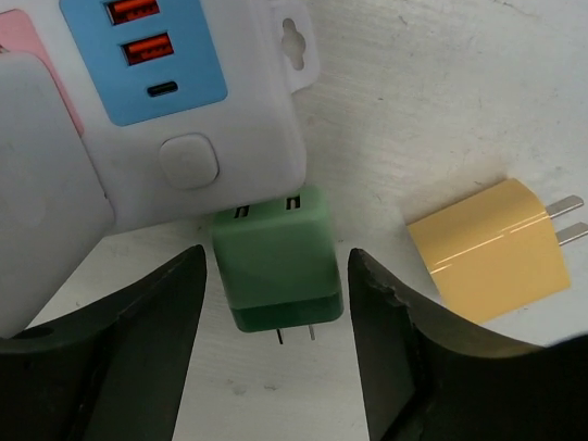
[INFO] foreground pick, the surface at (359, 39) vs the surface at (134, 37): The surface at (134, 37).
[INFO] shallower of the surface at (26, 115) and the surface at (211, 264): The surface at (26, 115).
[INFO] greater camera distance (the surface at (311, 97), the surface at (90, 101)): The surface at (311, 97).
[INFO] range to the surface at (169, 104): 11.2 cm.
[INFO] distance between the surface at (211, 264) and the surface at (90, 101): 8.2 cm.
